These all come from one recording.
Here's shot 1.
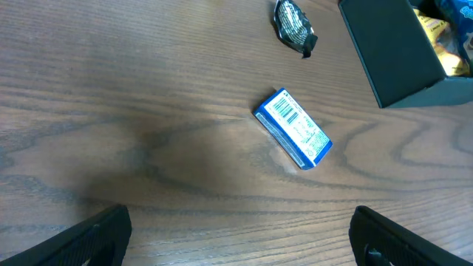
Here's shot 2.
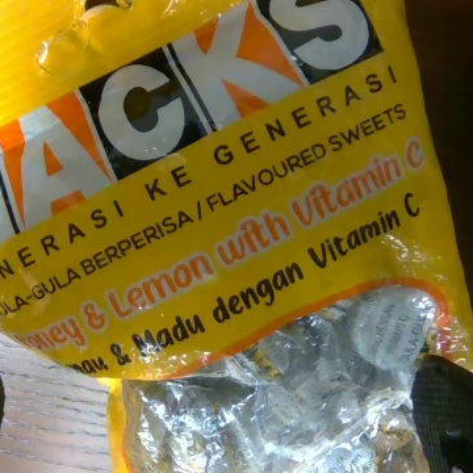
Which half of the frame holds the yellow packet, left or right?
left

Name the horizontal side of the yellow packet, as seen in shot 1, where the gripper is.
left

